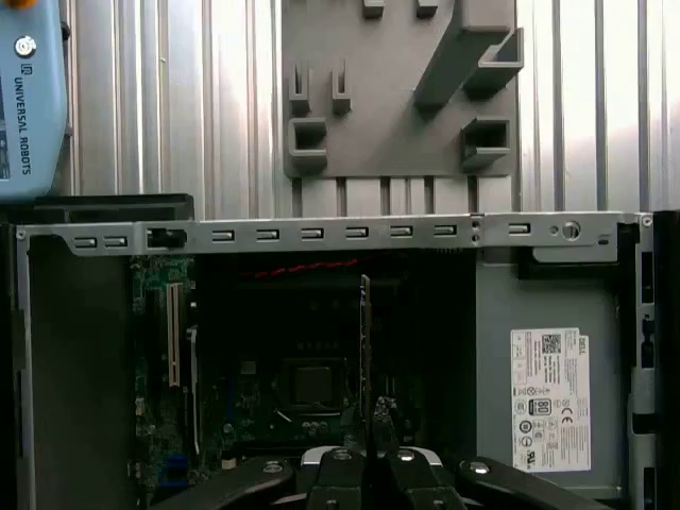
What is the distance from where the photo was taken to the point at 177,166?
0.376 m

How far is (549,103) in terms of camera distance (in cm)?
37.7

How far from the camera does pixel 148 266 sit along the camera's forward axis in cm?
36.2

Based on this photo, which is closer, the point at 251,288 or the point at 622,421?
the point at 622,421

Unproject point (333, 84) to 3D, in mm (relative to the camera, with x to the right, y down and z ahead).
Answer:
(-4, -146, 347)

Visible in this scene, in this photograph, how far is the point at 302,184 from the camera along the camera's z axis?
14.80 inches

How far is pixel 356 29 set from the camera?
1.213 ft

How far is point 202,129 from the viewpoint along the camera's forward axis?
1.232 ft

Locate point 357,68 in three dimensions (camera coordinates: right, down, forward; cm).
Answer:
(1.7, -17.0, 37.0)

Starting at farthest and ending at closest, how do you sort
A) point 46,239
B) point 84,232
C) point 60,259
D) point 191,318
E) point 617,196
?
point 617,196 → point 191,318 → point 60,259 → point 46,239 → point 84,232

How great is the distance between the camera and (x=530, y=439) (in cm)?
22.5

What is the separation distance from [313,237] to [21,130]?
0.295 metres

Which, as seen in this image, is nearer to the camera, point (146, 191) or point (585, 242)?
point (585, 242)

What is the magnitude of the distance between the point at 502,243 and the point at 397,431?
0.226m

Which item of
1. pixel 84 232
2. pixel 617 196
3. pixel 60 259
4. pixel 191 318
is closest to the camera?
pixel 84 232

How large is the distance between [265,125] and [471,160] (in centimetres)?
18.3

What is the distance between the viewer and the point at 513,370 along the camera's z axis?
0.225m

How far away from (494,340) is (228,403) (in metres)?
0.240

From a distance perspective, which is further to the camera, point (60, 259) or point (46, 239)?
point (60, 259)

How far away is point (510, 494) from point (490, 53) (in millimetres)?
372

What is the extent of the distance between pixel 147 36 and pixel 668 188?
1.611 ft

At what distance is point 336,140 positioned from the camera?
14.66 inches

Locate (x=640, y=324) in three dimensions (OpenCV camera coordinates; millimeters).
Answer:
(156, 33, 215)
